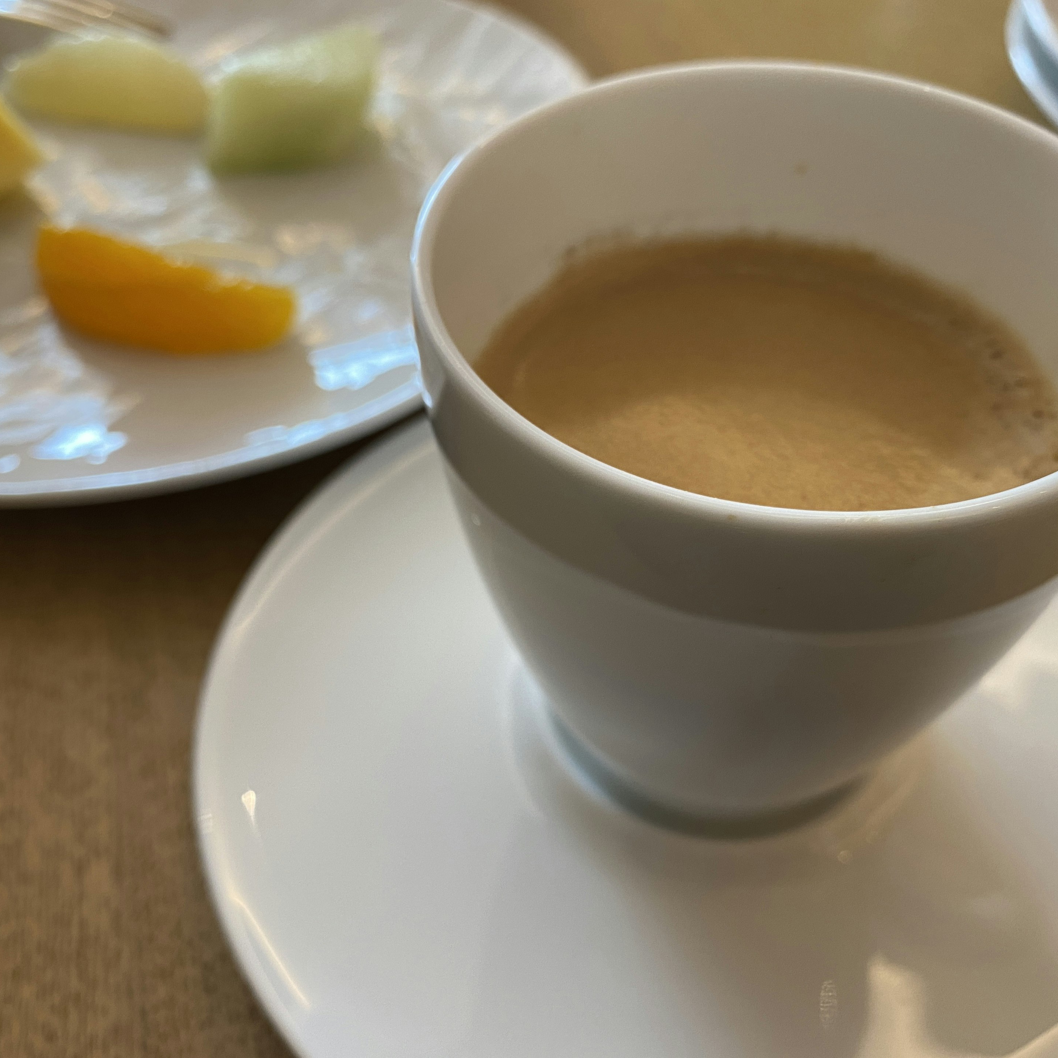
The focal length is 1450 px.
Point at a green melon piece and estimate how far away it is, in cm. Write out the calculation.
Position in the image: (292, 103)
Endpoints: (207, 157), (378, 50)
Span in the image = √((378 - 207)² + (157 - 50)²) = 202 px
Real span ≈ 4.4 cm
Distance from the camera = focal length × real span / span in the image = 1450 × 4.4 / 202 = 31.6 cm
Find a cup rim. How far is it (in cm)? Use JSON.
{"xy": [806, 517], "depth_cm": 14.1}
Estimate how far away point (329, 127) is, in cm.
31.6
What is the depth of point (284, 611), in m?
0.202
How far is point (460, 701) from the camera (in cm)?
19.8
